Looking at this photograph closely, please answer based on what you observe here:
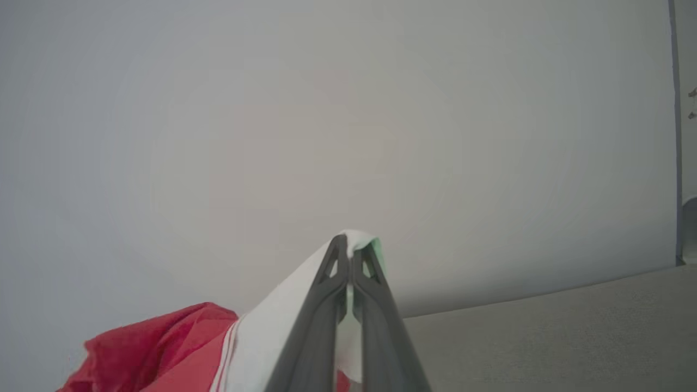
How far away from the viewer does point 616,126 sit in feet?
1.178

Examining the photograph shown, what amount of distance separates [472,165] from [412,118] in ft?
0.419

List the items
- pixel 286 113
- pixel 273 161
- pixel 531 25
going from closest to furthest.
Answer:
pixel 531 25 → pixel 286 113 → pixel 273 161

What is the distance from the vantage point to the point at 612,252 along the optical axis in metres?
0.487

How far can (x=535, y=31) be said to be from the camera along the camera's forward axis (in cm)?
31.6

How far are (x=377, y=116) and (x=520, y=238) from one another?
1.179 feet

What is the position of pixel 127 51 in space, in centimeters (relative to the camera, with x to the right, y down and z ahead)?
(-35.1, -23.1, 41.5)

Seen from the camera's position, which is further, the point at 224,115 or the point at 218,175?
the point at 218,175

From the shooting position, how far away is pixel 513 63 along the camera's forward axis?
34.0cm

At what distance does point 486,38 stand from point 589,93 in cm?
15.7

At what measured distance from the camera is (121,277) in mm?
751

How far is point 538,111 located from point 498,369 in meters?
0.366

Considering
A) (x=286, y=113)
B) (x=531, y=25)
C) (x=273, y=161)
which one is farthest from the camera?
(x=273, y=161)

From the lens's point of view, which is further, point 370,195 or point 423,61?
point 370,195

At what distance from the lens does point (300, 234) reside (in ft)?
2.032

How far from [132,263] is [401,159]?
30.27 inches

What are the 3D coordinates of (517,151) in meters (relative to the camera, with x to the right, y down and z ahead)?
(0.259, -0.070, 0.410)

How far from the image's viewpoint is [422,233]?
1.801 ft

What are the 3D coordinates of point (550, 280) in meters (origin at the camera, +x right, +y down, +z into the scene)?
(0.425, 0.177, 0.561)

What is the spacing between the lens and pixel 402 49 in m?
0.360

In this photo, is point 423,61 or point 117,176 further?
point 117,176

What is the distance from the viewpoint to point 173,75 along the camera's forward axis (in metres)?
0.436

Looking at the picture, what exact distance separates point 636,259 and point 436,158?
441 millimetres
